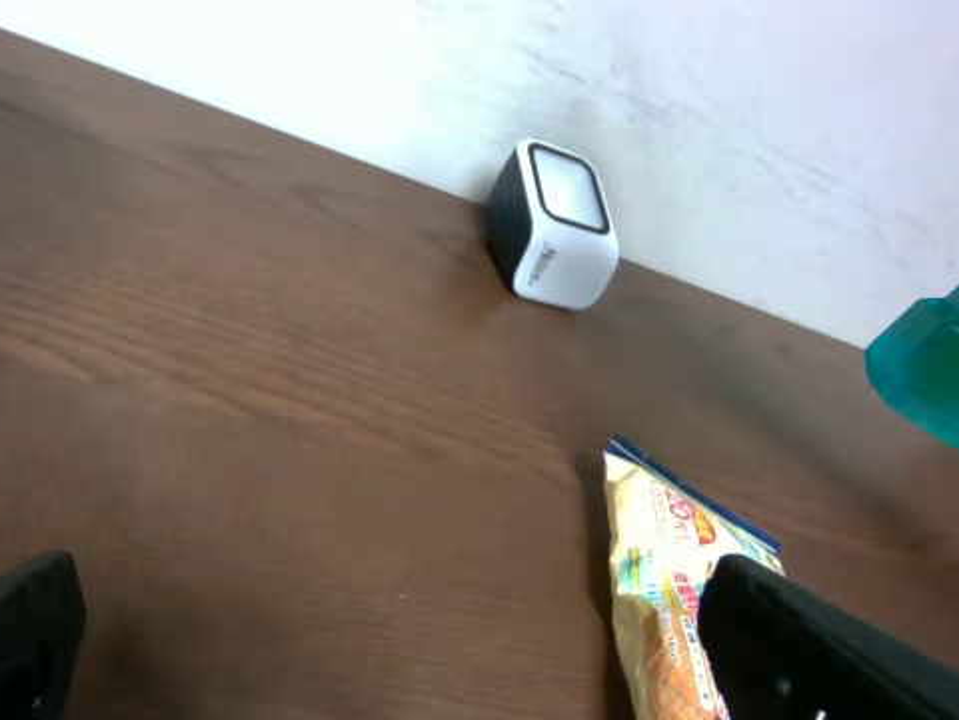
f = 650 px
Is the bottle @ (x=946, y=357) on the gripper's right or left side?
Right.
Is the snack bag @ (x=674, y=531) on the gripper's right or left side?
Right.
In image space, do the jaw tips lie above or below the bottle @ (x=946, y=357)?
Below.
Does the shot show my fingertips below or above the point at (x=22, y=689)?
Above.
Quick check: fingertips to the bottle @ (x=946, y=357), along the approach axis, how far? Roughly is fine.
0.11 m.
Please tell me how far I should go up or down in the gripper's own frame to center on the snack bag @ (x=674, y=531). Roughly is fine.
Down by 0.14 m.
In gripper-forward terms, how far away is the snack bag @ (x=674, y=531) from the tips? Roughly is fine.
0.18 m.
